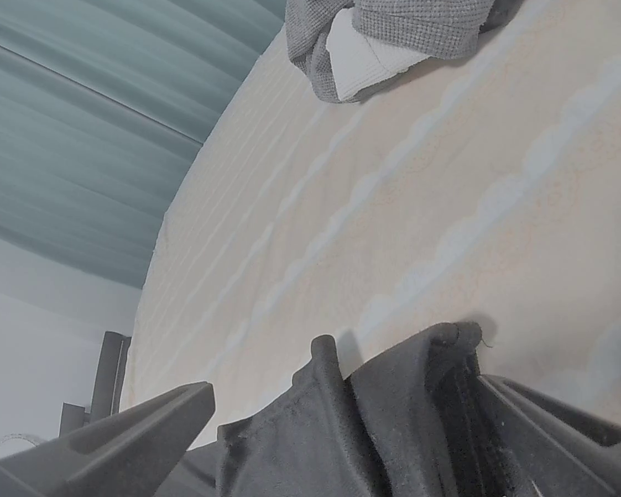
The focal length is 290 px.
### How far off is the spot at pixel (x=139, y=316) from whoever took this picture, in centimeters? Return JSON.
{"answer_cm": 101.7}

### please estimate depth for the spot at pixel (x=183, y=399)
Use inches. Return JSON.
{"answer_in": 3.0}

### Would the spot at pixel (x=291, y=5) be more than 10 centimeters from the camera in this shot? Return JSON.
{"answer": true}

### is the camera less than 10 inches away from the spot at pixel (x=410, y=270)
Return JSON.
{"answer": true}

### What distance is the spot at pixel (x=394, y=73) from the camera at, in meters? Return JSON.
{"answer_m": 0.178}

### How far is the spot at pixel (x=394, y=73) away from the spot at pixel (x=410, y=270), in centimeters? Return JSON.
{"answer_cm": 14.2}

